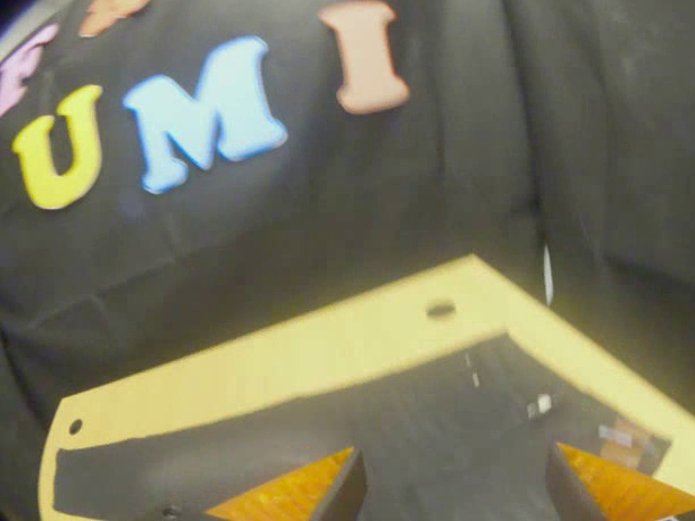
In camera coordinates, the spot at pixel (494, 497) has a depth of 0.23 m.
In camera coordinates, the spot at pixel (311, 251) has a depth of 0.76 m.
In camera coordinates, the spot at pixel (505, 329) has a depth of 0.46 m.
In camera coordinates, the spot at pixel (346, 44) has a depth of 0.65 m.
